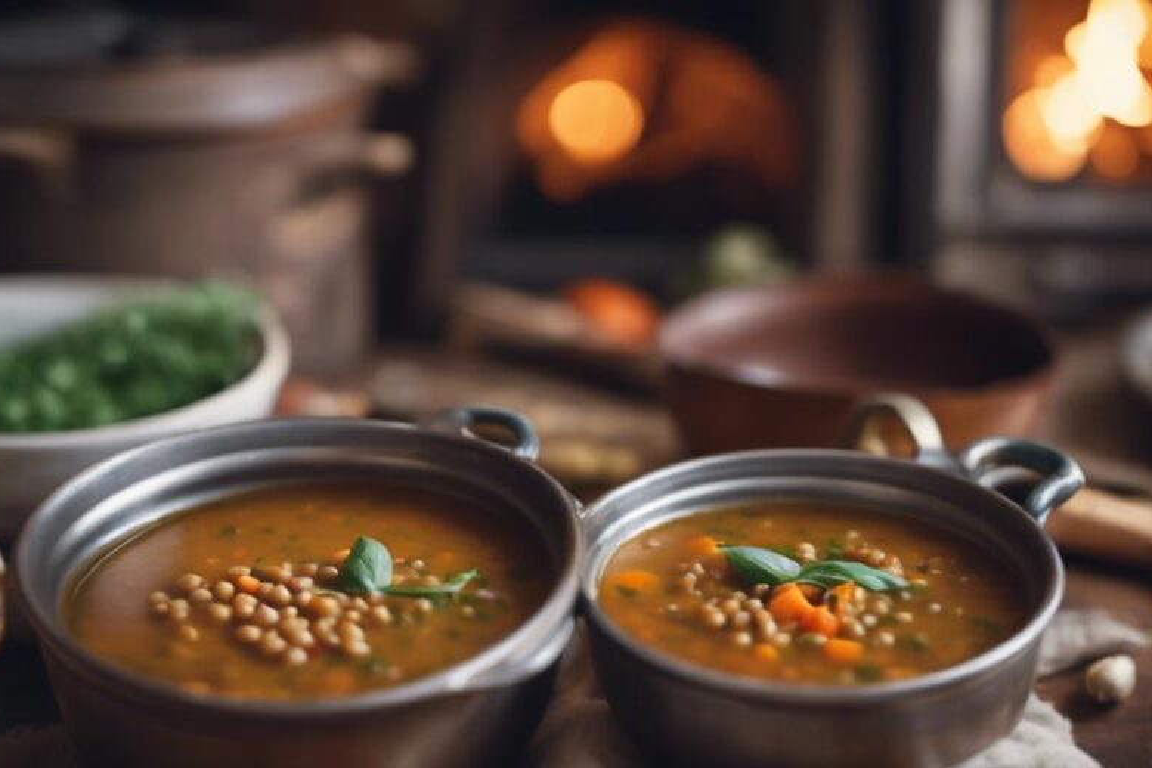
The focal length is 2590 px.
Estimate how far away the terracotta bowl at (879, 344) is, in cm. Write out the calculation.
Opposite edges: (658, 364), (1056, 357)
True size ≈ 18.5 cm
Apparent size = √((1056 - 658)² + (364 - 357)²) = 398 px
Depth = focal length · true size / apparent size = 2590 · 18.5 / 398 = 120.4 cm
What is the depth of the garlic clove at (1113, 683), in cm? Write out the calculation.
Opposite edges: (1082, 679), (1137, 679)
True size ≈ 2.0 cm
Apparent size = 1137 - 1082 = 55 px
Depth = focal length · true size / apparent size = 2590 · 2.0 / 55 = 94.2 cm
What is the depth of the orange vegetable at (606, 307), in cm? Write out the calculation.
Opposite edges: (564, 296), (657, 324)
True size ≈ 5.3 cm
Apparent size = √((657 - 564)² + (324 - 296)²) = 97 px
Depth = focal length · true size / apparent size = 2590 · 5.3 / 97 = 141.5 cm
